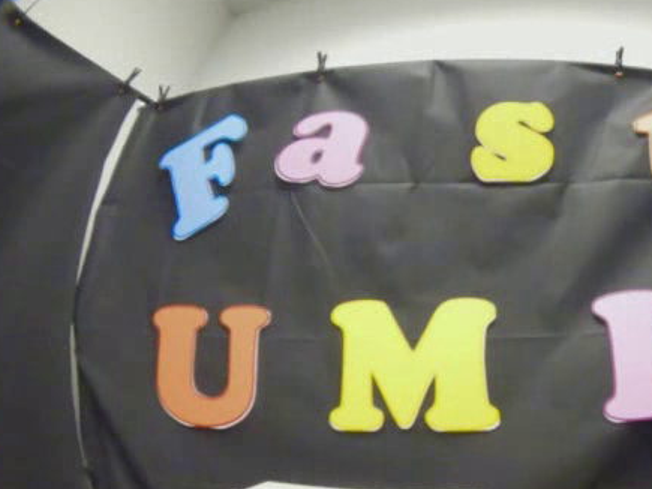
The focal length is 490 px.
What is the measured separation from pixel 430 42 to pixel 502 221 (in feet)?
2.377

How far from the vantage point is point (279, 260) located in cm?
113.4

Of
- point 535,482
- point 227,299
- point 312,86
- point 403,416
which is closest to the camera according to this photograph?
point 535,482

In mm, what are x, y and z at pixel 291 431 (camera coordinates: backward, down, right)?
(-982, 430, -103)

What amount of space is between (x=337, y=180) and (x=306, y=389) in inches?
21.35

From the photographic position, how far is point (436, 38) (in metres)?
1.354

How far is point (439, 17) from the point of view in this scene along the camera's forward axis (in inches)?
54.92

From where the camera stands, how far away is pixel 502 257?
0.996 m

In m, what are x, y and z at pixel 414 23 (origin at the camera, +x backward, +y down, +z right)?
(-1.388, -0.788, 0.176)

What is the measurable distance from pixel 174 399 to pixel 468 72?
117.9 centimetres

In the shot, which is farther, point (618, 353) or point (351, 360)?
point (351, 360)

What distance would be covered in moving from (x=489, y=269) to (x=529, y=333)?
18.7 cm

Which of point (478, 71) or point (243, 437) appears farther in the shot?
point (478, 71)

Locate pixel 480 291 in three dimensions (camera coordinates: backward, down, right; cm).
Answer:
(-98.0, 11.4, 32.9)

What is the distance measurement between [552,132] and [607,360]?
659 mm

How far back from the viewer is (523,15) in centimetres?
137.4

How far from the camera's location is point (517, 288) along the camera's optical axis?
0.951 meters

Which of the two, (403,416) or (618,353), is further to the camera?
(403,416)

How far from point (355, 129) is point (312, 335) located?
0.580 metres

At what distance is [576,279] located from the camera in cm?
89.8

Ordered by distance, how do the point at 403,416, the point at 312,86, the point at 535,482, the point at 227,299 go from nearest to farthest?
the point at 535,482 < the point at 403,416 < the point at 227,299 < the point at 312,86

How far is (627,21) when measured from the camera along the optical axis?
1.268 m

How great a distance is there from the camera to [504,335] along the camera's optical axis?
91.9 cm
